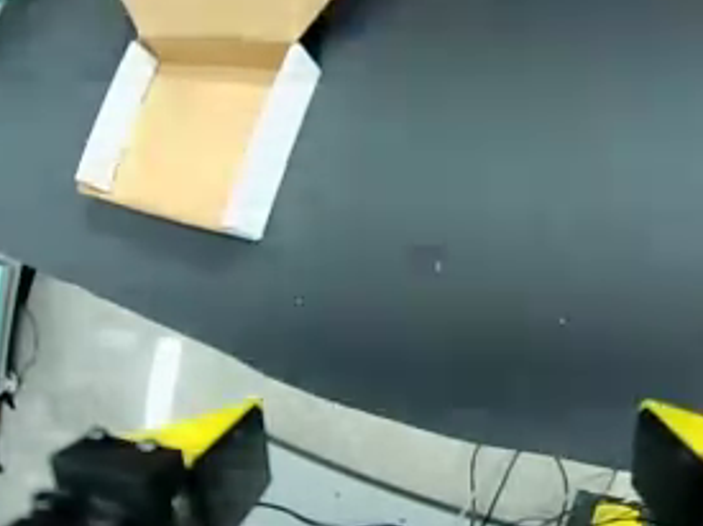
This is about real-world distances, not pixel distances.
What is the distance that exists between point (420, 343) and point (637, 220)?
0.158 meters

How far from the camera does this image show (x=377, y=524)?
98.9 cm

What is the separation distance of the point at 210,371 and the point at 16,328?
3.228 ft

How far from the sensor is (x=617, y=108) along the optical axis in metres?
0.310

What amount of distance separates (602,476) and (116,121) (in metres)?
0.989

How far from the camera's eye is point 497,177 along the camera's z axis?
0.336 metres

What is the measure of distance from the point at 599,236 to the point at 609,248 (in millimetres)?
10

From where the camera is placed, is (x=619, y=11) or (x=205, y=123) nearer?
(x=619, y=11)

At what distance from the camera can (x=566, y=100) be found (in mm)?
325

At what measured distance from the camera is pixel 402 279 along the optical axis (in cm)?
35.1

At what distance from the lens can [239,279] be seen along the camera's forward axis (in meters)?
0.403

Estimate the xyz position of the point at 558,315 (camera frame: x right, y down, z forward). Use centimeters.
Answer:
(12.5, 3.4, 30.8)

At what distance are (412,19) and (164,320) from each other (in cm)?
31.4

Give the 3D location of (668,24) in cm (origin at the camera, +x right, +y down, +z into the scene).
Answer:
(22.0, -16.8, 30.2)

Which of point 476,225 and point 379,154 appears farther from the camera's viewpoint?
point 379,154

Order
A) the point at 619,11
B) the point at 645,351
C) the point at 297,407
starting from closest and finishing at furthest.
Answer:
the point at 645,351 → the point at 619,11 → the point at 297,407

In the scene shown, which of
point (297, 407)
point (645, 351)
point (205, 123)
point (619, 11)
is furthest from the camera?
point (297, 407)

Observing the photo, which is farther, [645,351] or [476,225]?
[476,225]

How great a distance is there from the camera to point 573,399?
0.973 ft

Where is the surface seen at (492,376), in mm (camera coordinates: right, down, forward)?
(85, 72, 319)

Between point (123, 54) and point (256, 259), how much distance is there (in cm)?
30.8

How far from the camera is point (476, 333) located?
32.7cm

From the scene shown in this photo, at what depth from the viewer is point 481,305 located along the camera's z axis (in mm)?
328
